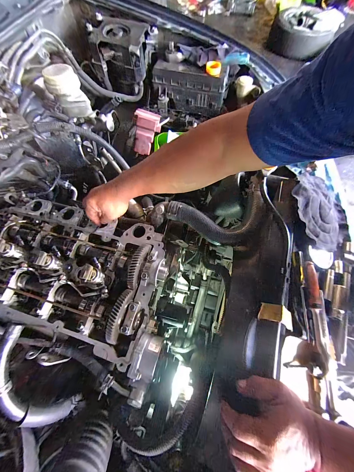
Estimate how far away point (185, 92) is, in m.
0.552
